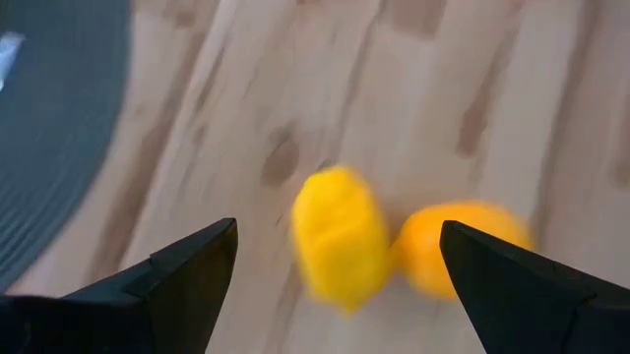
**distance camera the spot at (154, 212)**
6.9 in

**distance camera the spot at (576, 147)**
7.7 in

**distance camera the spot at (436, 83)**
7.6 in

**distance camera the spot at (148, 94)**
7.1 in

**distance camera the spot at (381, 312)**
7.1 in

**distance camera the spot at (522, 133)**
7.7 in

